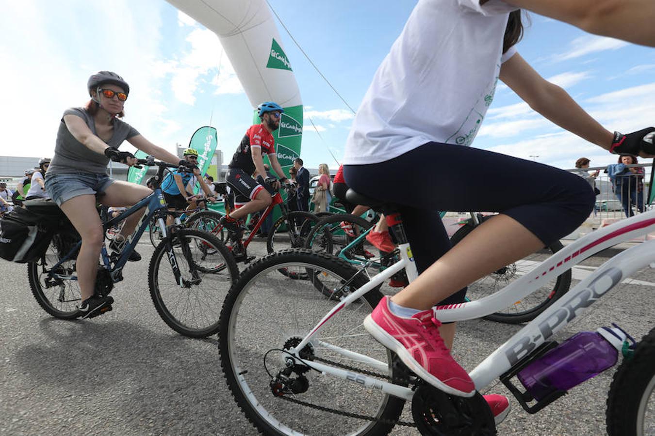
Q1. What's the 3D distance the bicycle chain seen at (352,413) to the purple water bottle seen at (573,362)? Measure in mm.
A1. Looks like 538mm.

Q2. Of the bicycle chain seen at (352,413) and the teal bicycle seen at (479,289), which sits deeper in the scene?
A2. The teal bicycle is deeper.

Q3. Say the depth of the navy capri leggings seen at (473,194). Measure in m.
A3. Looks like 0.887m.

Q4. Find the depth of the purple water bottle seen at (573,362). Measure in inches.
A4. Depth: 34.6in.

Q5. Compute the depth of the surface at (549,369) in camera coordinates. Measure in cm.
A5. Estimated at 89.7cm.

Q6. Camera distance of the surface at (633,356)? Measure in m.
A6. Approximately 0.828m.

